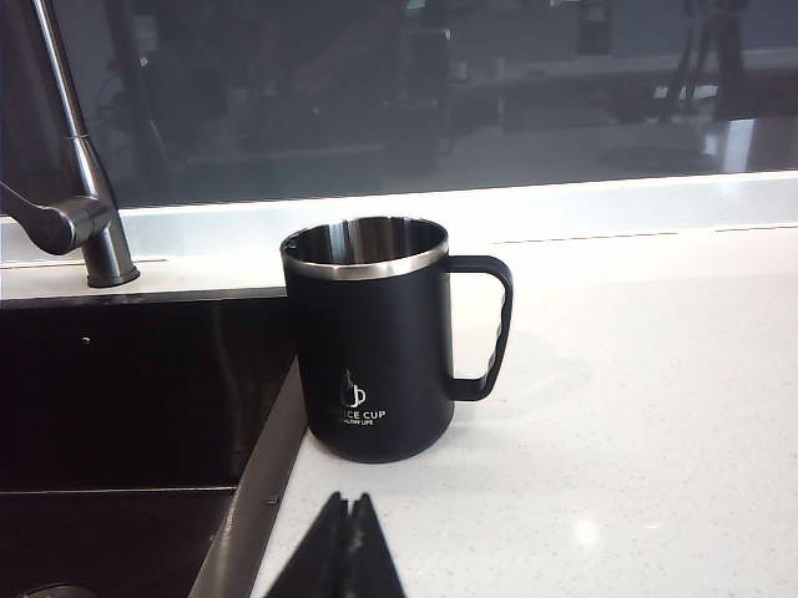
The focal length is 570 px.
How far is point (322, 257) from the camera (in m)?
0.31
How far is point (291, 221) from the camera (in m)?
0.60
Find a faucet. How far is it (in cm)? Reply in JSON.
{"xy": [84, 221], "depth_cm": 51.2}
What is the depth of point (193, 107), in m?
0.58
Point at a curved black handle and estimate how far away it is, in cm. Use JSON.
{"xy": [475, 389], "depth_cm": 29.9}
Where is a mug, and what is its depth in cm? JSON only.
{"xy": [367, 279], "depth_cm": 24.6}
